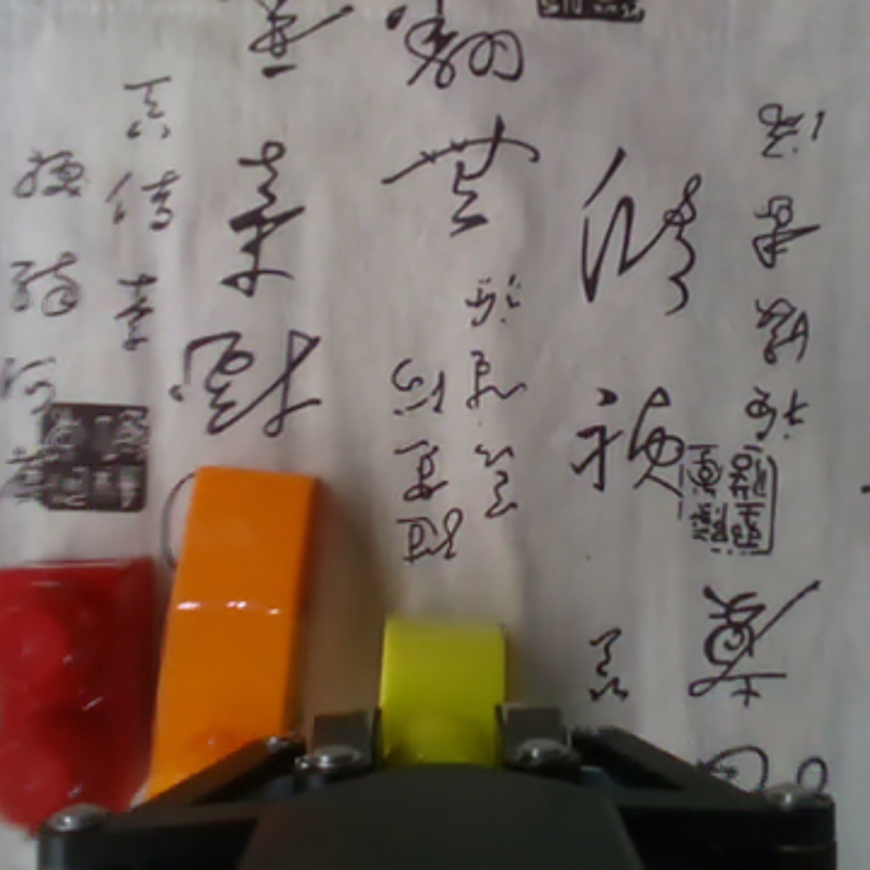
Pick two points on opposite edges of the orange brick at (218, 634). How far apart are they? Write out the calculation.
Actual size ≈ 3.3 cm
Edge pixels: (164, 629), (296, 643)
Size in pixels = √((296 − 164)² + (643 − 629)²) = 133 px
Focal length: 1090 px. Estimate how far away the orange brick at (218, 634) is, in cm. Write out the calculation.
Depth = focal length × actual size ÷ size in pixels = 1090 × 3.3 ÷ 133 = 27.0 cm
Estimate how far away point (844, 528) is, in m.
0.319
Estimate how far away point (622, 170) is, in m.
0.317
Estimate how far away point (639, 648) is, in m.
0.317
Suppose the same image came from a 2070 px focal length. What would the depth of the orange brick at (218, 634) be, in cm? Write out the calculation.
Depth = focal length × actual size ÷ size in pixels = 2070 × 3.3 ÷ 133 = 51.4 cm
